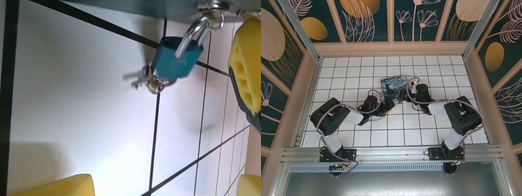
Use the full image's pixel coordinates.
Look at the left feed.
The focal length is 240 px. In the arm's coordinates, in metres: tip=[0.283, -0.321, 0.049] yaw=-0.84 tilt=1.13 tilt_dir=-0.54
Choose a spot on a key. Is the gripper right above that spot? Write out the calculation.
Key: pixel (148, 81)
Spot straight below the gripper: (90, 164)
Offset right in the image: about 0.048 m
Offset up in the image: about 0.035 m
Image right, in the arm's axes = (cos(yaw), sin(yaw)) = (cos(-0.84), sin(-0.84)) = (0.667, -0.745)
Image up, in the arm's axes = (-sin(yaw), cos(yaw)) = (0.745, 0.667)
Move = offset right * image right + offset up * image up = 0.048 * (0.667, -0.745) + 0.035 * (0.745, 0.667) = (0.058, -0.012) m
Target = tip + move = (0.283, -0.321) + (0.058, -0.012) = (0.341, -0.333) m
Length of the move = sqrt(0.058^2 + (-0.012)^2) = 0.059 m
Lined up (within 0.02 m)? 0.059 >= 0.02, so no
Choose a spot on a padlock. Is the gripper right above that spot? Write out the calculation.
Padlock: pixel (175, 61)
Spot straight below the gripper: (90, 164)
Offset right in the image: about 0.049 m
Offset up in the image: about 0.047 m
Image right, in the arm's axes = (cos(yaw), sin(yaw)) = (cos(-0.84), sin(-0.84)) = (0.667, -0.745)
Image up, in the arm's axes = (-sin(yaw), cos(yaw)) = (0.745, 0.667)
Move = offset right * image right + offset up * image up = 0.049 * (0.667, -0.745) + 0.047 * (0.745, 0.667) = (0.068, -0.005) m
Target = tip + move = (0.283, -0.321) + (0.068, -0.005) = (0.351, -0.326) m
Length of the move = sqrt(0.068^2 + (-0.005)^2) = 0.068 m
Lined up (within 0.02 m)? 0.068 >= 0.02, so no
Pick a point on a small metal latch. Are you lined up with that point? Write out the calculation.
Small metal latch: pixel (214, 14)
Spot straight below the gripper: (90, 164)
Offset right in the image: about 0.039 m
Offset up in the image: about 0.070 m
Image right, in the arm's axes = (cos(yaw), sin(yaw)) = (cos(-0.84), sin(-0.84)) = (0.667, -0.745)
Image up, in the arm's axes = (-sin(yaw), cos(yaw)) = (0.745, 0.667)
Move = offset right * image right + offset up * image up = 0.039 * (0.667, -0.745) + 0.070 * (0.745, 0.667) = (0.078, 0.018) m
Target = tip + move = (0.283, -0.321) + (0.078, 0.018) = (0.361, -0.303) m
Length of the move = sqrt(0.078^2 + 0.018^2) = 0.080 m
Lined up (within 0.02 m)? 0.080 >= 0.02, so no
